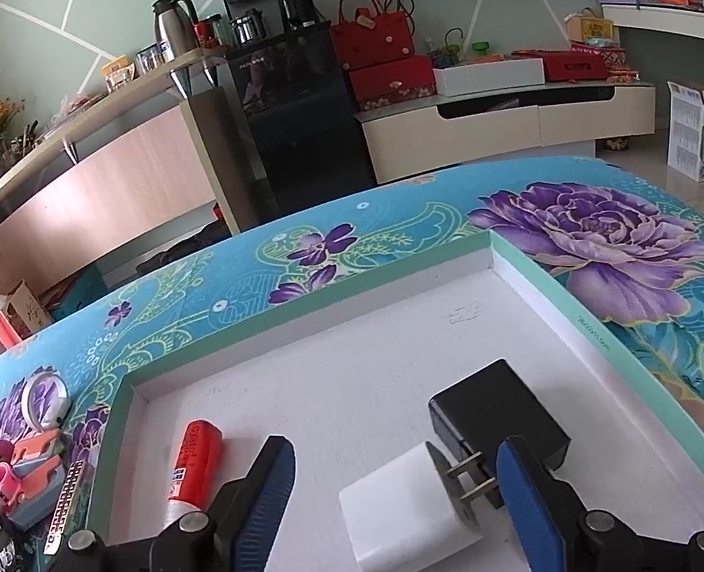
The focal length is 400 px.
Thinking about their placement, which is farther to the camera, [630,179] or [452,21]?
[452,21]

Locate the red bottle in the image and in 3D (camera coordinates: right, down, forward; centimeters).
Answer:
(196, 464), at (-8.5, 9.1, 18.7)

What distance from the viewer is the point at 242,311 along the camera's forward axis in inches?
13.12

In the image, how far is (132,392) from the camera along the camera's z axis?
0.263 metres

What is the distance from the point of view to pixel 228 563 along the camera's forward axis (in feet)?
0.199

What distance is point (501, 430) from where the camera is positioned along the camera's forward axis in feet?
0.473

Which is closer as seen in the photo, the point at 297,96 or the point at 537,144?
the point at 297,96

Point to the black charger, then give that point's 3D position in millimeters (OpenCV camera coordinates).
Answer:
(496, 415), at (59, 52, 150)

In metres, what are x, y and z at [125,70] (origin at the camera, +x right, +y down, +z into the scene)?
(-0.798, -0.776, 1.087)

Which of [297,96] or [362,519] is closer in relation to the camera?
[362,519]

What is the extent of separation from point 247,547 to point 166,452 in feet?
0.640

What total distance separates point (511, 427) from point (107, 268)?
77.46 inches

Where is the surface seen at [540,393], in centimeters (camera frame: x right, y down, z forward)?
(9.6, 5.3, 18.2)

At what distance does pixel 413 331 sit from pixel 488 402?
0.317 feet

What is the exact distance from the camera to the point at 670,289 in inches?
7.99

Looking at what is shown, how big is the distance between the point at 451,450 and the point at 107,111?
124.3cm

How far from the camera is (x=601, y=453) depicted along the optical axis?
14.3cm

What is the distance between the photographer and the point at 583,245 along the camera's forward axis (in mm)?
270

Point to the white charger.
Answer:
[408, 522]

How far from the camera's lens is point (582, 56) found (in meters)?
1.272
